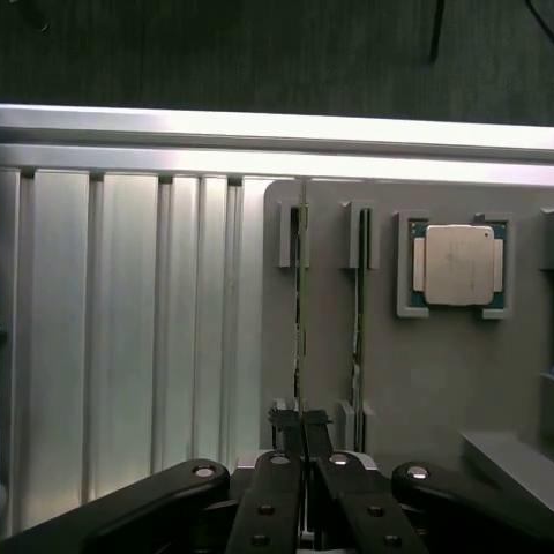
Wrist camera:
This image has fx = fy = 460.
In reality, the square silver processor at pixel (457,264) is forty-eight millimetres wide.
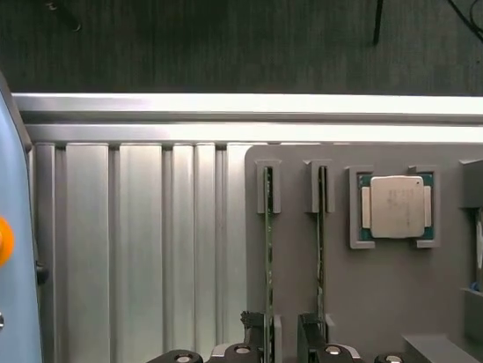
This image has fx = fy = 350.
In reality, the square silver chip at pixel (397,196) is thirty-eight millimetres wide.
